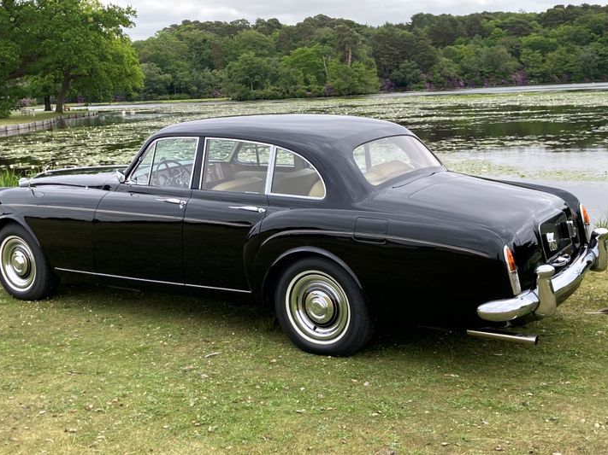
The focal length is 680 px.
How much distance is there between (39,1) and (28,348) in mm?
58760

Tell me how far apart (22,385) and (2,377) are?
0.23m

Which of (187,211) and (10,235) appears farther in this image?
(10,235)

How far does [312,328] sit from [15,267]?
10.0 feet

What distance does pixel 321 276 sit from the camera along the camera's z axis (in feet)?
14.5

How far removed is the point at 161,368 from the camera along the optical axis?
4.43m

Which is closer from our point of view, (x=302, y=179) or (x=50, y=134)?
(x=302, y=179)

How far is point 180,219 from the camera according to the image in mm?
4971

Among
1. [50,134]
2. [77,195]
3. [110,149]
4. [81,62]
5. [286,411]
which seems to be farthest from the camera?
[81,62]

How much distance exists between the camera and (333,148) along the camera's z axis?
4620 mm

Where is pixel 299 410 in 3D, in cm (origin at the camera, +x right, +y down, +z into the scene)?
(-2, 101, 374)

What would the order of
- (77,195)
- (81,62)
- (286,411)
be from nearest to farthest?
(286,411)
(77,195)
(81,62)

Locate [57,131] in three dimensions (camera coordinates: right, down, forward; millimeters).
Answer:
(-15036, -5900, 41215)

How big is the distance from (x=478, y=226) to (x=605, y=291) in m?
2.51

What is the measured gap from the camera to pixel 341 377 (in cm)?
417

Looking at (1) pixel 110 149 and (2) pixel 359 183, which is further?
(1) pixel 110 149

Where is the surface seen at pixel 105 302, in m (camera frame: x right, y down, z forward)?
(-1.76, 0.67, 6.01)

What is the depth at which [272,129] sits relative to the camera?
16.2 ft

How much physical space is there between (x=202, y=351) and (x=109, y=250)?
4.09 feet

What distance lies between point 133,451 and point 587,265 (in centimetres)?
314

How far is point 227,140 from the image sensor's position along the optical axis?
505 cm

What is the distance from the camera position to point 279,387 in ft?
13.3

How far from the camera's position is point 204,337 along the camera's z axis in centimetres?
502
